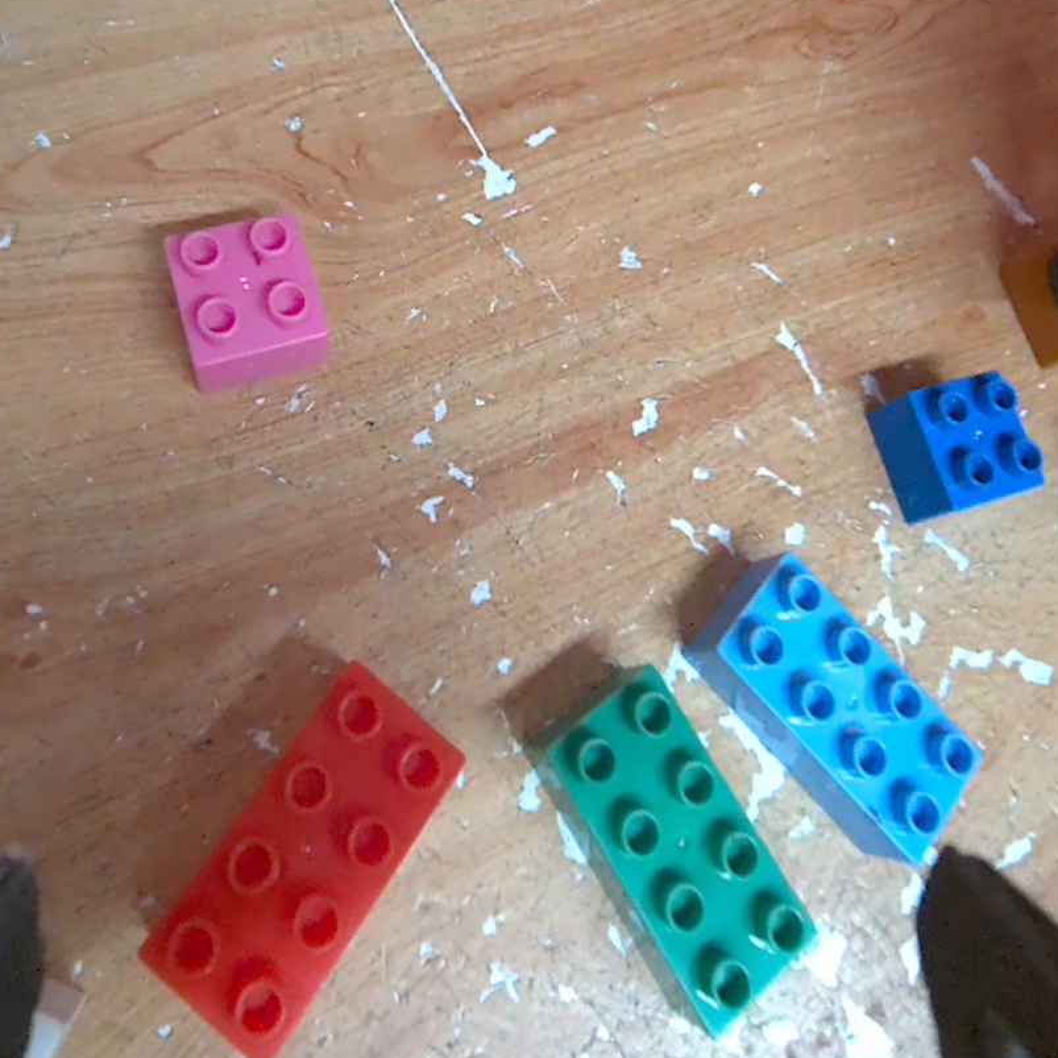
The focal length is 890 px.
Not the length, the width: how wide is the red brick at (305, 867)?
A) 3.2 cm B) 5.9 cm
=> A
